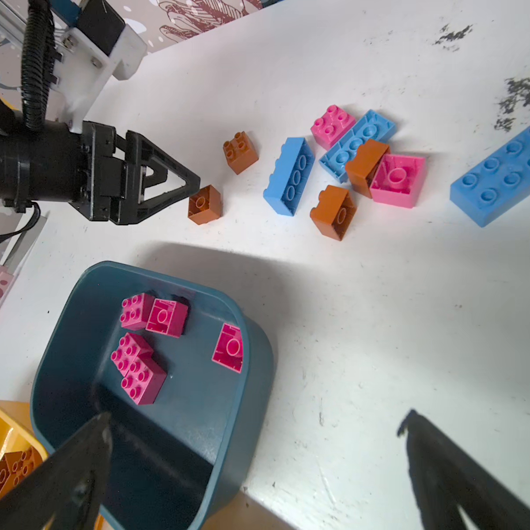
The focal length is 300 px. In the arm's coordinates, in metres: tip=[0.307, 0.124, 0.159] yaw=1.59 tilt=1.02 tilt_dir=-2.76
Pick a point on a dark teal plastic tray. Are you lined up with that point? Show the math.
Dark teal plastic tray: pixel (185, 442)
Where the gripper would land if it went straight down: (360, 421)
Error right in the picture ≈ -0.155 m
Error up in the picture ≈ -0.016 m
Picture right, in the arm's axes = (cos(yaw), sin(yaw)) = (cos(1.59), sin(1.59)) = (-0.019, 1.000)
Picture up, in the arm's axes = (-sin(yaw), cos(yaw)) = (-1.000, -0.019)
Move = error right × picture right + error up × picture up = -0.155 × (-0.019, 1.000) + (-0.016) × (-1.000, -0.019) = (0.019, -0.155) m
New position = tip + move = (0.307, 0.124) + (0.019, -0.155) = (0.326, -0.031) m
Distance to move = √(0.019² + (-0.155)²) = 0.156 m
Lined up (within 0.02 m)? 0.156 ≥ 0.02, so no
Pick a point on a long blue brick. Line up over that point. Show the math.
Long blue brick: pixel (288, 179)
Where the gripper would land if it went straight down: (360, 421)
Error right in the picture ≈ -0.028 m
Error up in the picture ≈ 0.187 m
Picture right, in the arm's axes = (cos(yaw), sin(yaw)) = (cos(1.59), sin(1.59)) = (-0.019, 1.000)
Picture up, in the arm's axes = (-sin(yaw), cos(yaw)) = (-1.000, -0.019)
Move = error right × picture right + error up × picture up = -0.028 × (-0.019, 1.000) + 0.187 × (-1.000, -0.019) = (-0.186, -0.032) m
New position = tip + move = (0.307, 0.124) + (-0.186, -0.032) = (0.121, 0.092) m
Distance to move = √((-0.186)² + (-0.032)²) = 0.189 m
Lined up already (within 0.02 m)? 0.189 ≥ 0.02, so no
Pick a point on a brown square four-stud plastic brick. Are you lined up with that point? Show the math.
Brown square four-stud plastic brick: pixel (332, 214)
Where the gripper would land if it went straight down: (360, 421)
Error right in the picture ≈ 0.008 m (as if seen from straight overhead; perspective puts the point's pixel left of the landing spot)
Error up in the picture ≈ 0.140 m
Picture right, in the arm's axes = (cos(yaw), sin(yaw)) = (cos(1.59), sin(1.59)) = (-0.019, 1.000)
Picture up, in the arm's axes = (-sin(yaw), cos(yaw)) = (-1.000, -0.019)
Move = error right × picture right + error up × picture up = 0.008 × (-0.019, 1.000) + 0.140 × (-1.000, -0.019) = (-0.140, 0.005) m
New position = tip + move = (0.307, 0.124) + (-0.140, 0.005) = (0.167, 0.129) m
Distance to move = √((-0.140)² + 0.005²) = 0.140 m
Lined up (within 0.02 m)? 0.140 ≥ 0.02, so no
